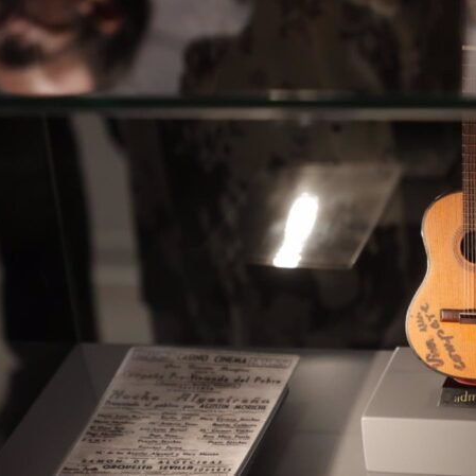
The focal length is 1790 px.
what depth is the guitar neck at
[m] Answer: The distance between the lens and the guitar neck is 1.32 m.
